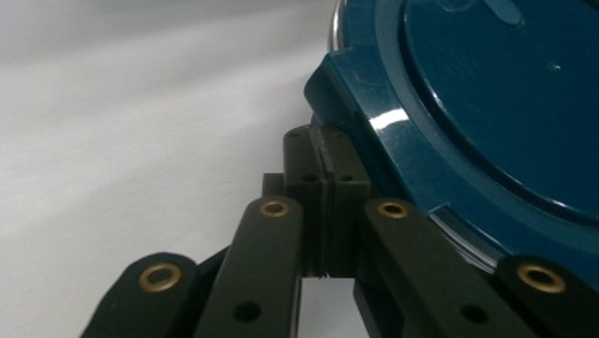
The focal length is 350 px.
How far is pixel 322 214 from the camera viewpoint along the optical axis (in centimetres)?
8.5

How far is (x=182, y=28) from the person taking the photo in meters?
0.168

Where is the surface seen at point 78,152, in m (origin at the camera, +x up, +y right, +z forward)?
(0.006, -0.083, 0.128)

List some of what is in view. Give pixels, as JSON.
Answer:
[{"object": "lid", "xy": [514, 92]}]

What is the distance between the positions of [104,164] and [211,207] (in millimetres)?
43

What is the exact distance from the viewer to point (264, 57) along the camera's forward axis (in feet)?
0.573

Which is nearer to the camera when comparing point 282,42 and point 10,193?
point 10,193

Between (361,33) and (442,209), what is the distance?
0.193 feet

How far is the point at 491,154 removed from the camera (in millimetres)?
101

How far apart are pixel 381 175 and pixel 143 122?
9.9 centimetres

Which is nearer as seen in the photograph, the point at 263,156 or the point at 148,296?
the point at 148,296

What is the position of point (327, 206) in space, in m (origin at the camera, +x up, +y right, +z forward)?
(-0.009, 0.007, 0.084)

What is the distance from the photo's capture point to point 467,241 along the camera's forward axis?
9.2cm

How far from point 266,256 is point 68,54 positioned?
0.456 feet

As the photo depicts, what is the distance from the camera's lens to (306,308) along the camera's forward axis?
4.97 inches

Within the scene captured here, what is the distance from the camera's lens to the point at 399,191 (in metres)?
0.092

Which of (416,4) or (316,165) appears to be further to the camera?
(416,4)

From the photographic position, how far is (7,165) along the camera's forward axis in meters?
0.118
